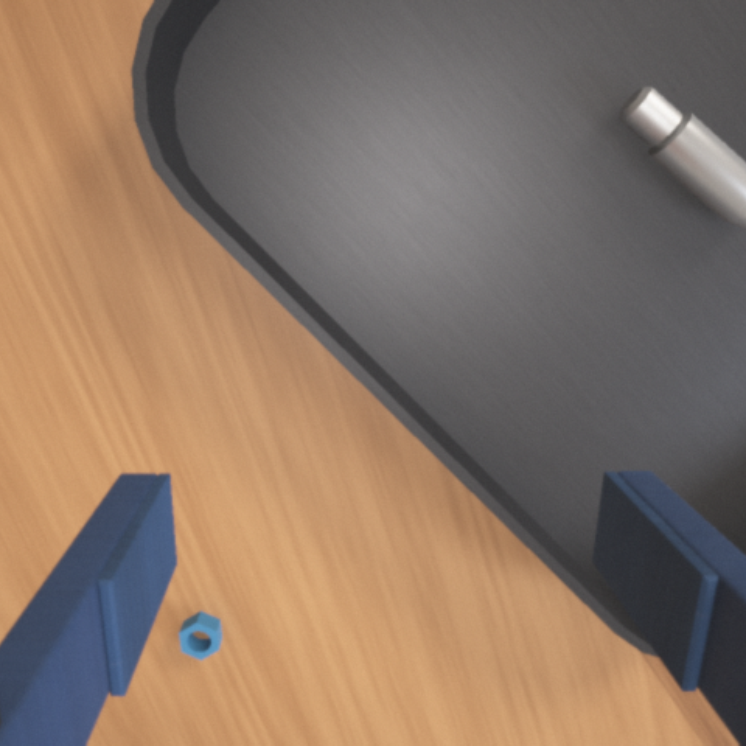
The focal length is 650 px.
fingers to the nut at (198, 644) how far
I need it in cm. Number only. 14.2
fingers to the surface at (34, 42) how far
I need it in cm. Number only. 16.1
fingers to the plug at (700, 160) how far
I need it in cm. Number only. 13.0
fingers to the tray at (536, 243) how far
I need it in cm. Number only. 10.9
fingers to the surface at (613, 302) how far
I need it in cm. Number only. 11.7
